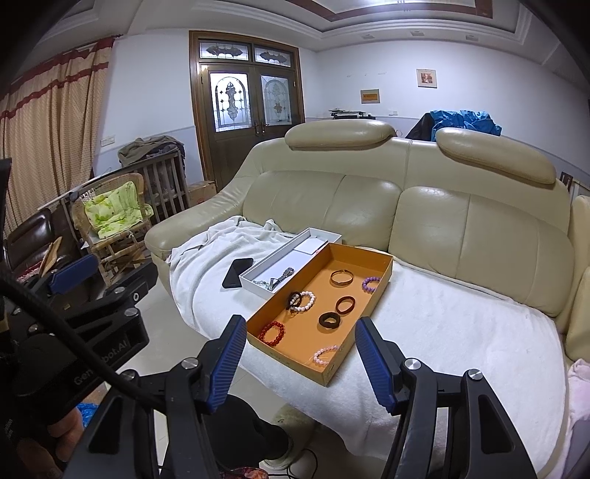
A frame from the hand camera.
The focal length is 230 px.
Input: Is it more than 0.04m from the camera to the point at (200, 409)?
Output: Yes
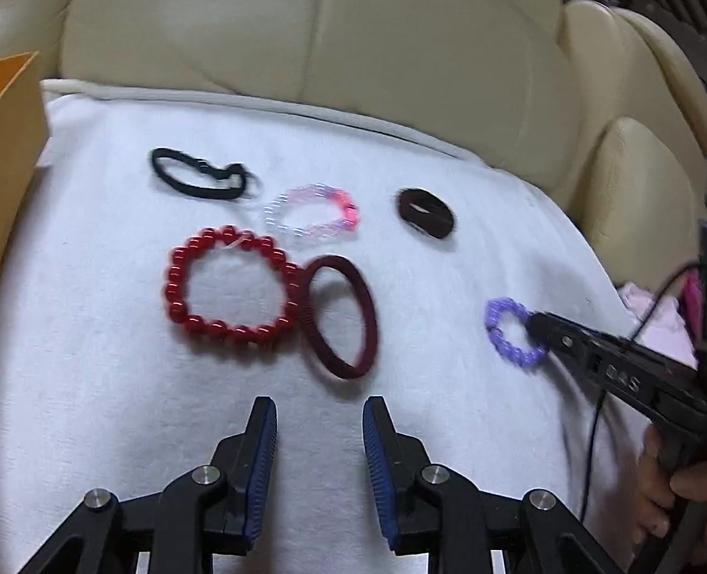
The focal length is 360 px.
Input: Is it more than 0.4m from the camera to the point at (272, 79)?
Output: No
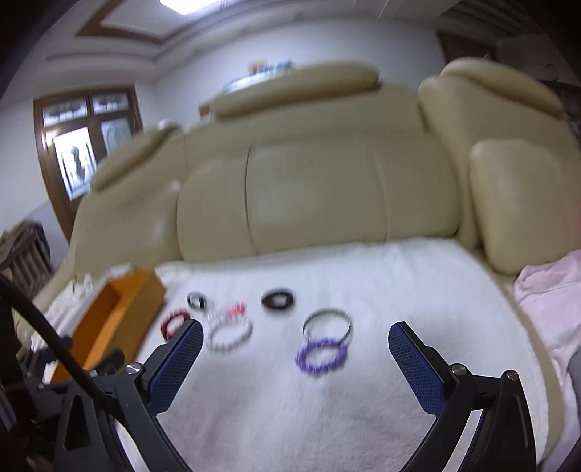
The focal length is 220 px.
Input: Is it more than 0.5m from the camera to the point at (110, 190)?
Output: Yes
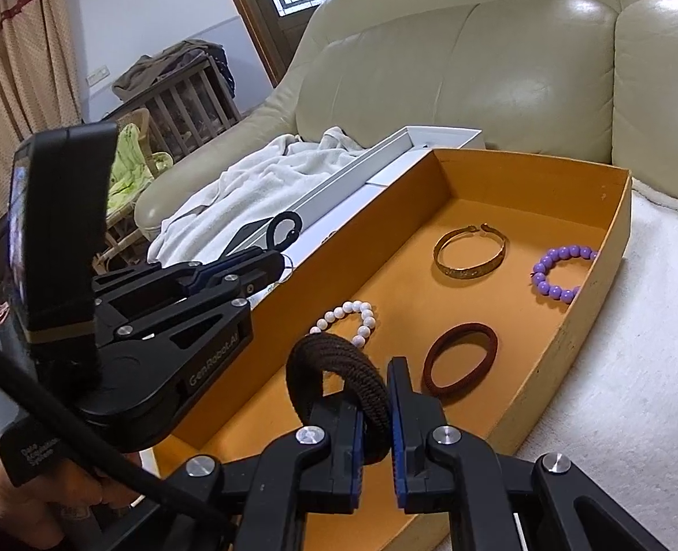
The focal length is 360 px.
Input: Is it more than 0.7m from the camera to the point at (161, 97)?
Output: Yes
